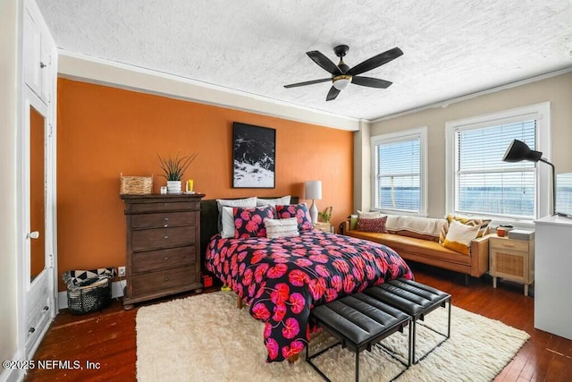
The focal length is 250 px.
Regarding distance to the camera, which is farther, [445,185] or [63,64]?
[445,185]

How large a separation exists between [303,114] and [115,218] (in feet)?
10.5

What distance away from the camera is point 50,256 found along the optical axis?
2469 millimetres

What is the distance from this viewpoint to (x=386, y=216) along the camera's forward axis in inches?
189

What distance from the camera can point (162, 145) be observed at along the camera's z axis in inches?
129

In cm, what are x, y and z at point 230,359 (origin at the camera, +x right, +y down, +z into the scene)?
(-41, 125, 189)

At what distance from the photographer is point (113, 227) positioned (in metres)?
2.99

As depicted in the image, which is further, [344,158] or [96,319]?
[344,158]

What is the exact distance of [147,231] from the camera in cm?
278

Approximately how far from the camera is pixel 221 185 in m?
3.76

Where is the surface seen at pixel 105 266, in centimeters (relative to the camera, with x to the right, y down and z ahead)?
(-209, 87, 293)

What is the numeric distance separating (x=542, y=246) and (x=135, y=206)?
3955 mm

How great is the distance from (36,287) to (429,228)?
16.0ft

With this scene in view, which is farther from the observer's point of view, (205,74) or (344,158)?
(344,158)

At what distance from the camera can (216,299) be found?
9.47 ft

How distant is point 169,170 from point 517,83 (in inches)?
187

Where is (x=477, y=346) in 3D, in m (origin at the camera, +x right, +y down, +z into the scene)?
(1.53, 1.24, 2.03)

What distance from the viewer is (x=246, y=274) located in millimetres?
2305

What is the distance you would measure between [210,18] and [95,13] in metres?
0.94

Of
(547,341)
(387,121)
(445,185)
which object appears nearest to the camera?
(547,341)

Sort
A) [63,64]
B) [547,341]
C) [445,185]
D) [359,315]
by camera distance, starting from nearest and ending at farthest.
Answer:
1. [359,315]
2. [547,341]
3. [63,64]
4. [445,185]

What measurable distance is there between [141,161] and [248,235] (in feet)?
5.30

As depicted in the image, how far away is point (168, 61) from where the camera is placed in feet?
9.39
